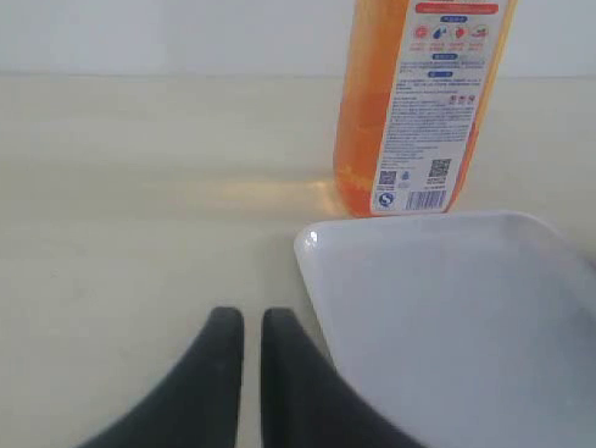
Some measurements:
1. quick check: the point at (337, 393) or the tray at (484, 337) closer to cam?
point at (337, 393)
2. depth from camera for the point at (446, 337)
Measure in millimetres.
366
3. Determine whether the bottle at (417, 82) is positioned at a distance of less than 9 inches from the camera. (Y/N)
N
